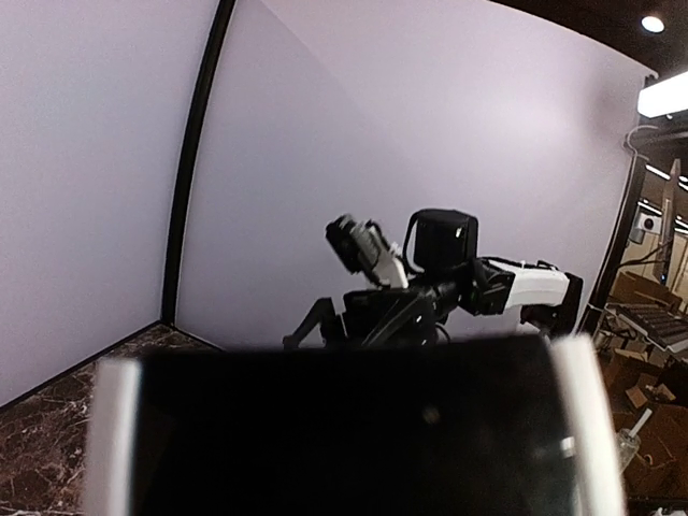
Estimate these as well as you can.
Give me the depth of the point at (282, 317). Answer in a sentence. -> It's roughly 34.8 inches from the lens.
Give me the depth of the point at (183, 87). Answer in a sentence. -> It's roughly 29.9 inches from the lens.
Give me the depth of the point at (619, 147). Answer in a sentence. -> It's roughly 23.7 inches from the lens.
Give me the depth of the point at (593, 23). Answer in a sentence. -> It's roughly 81.7 inches from the lens.
